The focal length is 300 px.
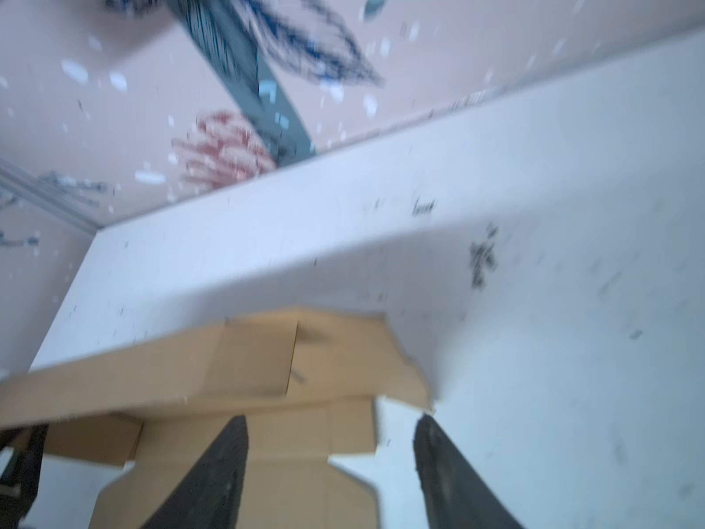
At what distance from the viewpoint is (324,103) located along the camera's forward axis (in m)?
0.46

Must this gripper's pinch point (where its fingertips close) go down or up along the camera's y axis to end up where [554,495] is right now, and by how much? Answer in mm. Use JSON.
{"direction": "down", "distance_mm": 103}

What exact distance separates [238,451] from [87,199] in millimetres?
842

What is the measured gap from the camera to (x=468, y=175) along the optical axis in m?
0.36

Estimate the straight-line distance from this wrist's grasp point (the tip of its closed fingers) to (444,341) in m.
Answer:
0.22

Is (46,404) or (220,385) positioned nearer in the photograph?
(220,385)

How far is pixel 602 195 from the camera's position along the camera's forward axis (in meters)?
0.30

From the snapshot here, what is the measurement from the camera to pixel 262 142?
0.52m

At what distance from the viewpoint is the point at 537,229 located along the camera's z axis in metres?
0.31

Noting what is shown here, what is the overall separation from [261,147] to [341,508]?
1.648 ft

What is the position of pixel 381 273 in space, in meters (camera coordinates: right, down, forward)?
(0.032, 0.010, 0.350)

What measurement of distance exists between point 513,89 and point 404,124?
146mm

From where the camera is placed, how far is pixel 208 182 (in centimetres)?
59.9

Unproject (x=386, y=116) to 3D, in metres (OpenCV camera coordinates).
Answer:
(0.051, -0.218, 0.470)

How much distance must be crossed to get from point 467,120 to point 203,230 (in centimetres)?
45.4

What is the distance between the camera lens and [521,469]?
235 mm

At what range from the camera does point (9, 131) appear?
19.87 inches

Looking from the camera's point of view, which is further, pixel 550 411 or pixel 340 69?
pixel 340 69

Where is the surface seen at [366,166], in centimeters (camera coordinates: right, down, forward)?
(1.9, -13.3, 43.4)

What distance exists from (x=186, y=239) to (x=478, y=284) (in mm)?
490

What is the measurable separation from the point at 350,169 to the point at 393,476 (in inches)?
14.11

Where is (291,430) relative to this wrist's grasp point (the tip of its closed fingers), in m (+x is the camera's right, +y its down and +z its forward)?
(-0.056, 0.112, 0.212)

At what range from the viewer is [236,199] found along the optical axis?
1.715ft

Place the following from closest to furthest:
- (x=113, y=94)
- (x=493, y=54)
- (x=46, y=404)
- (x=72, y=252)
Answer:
1. (x=46, y=404)
2. (x=493, y=54)
3. (x=113, y=94)
4. (x=72, y=252)

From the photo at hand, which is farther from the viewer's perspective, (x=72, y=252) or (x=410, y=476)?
(x=72, y=252)

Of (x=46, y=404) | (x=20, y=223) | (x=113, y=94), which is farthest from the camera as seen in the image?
(x=20, y=223)

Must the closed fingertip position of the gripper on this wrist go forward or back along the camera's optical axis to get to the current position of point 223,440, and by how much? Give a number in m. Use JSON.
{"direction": "back", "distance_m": 0.017}
